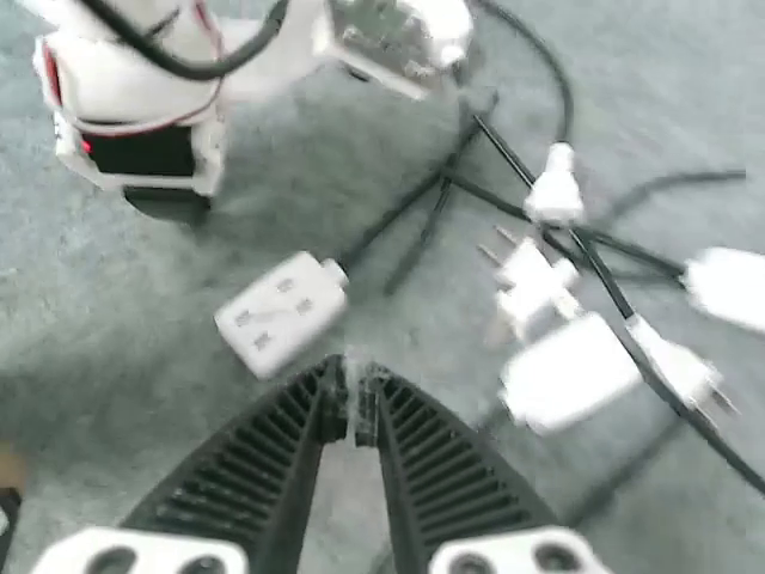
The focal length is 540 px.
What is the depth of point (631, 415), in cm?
24.0
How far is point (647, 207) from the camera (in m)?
0.275
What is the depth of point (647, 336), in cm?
24.9
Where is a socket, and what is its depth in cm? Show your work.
Location: (281, 315)
Edges: (234, 352), (338, 265)
Size in pixels = sqrt((338 - 234)^2 + (352 - 265)^2) = 136 px
Actual size ≈ 5.8 cm
Distance from the camera = focal length * actual size / size in pixels = 540 * 5.8 / 136 = 23.0 cm
